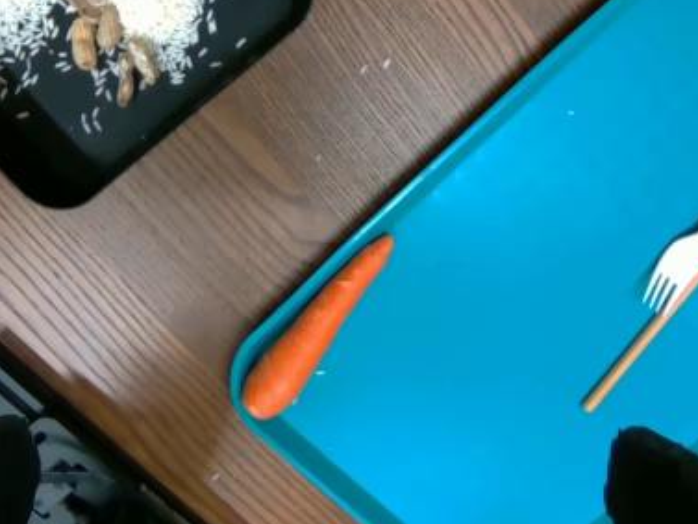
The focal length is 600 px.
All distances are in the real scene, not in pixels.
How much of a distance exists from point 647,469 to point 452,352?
31.1 cm

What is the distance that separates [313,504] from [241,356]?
0.421 ft

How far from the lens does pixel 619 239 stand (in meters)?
0.385

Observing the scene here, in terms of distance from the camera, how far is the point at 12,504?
0.088 meters

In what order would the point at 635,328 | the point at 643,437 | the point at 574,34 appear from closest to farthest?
the point at 643,437
the point at 574,34
the point at 635,328

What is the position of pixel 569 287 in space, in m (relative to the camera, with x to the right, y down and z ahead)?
(0.140, 0.016, 0.391)

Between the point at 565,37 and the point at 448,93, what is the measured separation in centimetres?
7.5

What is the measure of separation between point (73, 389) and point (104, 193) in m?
0.131

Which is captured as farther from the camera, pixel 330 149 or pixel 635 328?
pixel 635 328

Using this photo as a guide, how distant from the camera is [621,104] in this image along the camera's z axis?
1.177ft

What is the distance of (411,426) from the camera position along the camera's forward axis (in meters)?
0.410

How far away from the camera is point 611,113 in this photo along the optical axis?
0.360 meters

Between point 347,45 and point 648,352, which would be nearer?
point 347,45

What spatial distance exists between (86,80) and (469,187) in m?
0.228

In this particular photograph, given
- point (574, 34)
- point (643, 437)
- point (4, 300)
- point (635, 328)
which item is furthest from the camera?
point (635, 328)

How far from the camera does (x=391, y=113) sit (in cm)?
34.7

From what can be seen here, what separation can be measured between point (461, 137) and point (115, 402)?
271 mm

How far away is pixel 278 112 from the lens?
34.0 cm

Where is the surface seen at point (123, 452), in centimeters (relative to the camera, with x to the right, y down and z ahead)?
(-14.9, 12.5, 39.4)

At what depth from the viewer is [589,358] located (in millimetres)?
409

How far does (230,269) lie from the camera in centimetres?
36.5

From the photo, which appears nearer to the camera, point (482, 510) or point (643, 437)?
point (643, 437)

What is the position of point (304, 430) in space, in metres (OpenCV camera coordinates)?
(-0.030, 0.111, 0.403)
